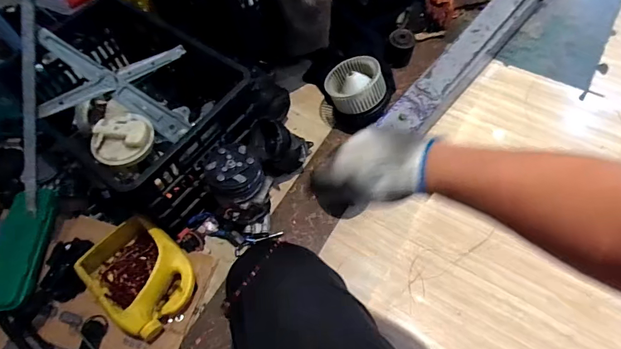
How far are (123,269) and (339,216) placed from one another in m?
0.501

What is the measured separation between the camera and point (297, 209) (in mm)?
952

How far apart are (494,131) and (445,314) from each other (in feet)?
1.625

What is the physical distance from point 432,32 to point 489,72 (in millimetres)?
225

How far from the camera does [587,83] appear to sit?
1.086 meters

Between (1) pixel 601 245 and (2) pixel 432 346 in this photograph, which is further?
(2) pixel 432 346

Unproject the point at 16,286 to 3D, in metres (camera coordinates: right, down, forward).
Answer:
(-0.599, 0.228, 0.796)

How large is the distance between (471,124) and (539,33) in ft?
1.410

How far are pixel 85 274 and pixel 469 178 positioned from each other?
78.7 centimetres

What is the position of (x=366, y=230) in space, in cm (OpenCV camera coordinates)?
(13.3, 13.3, 92.7)

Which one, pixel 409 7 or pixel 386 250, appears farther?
pixel 409 7

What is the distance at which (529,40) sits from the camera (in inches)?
46.80

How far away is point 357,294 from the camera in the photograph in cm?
84.5

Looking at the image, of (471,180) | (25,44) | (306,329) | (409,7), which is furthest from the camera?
(409,7)

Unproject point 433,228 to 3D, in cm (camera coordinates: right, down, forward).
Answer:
(28.8, 12.5, 91.0)

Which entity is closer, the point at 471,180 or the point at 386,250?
the point at 471,180

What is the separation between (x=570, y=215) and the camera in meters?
0.290

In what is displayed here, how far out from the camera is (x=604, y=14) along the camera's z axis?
121.2cm

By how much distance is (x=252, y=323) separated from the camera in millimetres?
435

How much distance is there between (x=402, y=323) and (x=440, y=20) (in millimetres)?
897

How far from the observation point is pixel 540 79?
1106 millimetres

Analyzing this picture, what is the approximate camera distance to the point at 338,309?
1.467 ft

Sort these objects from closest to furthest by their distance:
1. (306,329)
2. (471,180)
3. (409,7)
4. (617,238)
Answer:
(617,238) → (471,180) → (306,329) → (409,7)
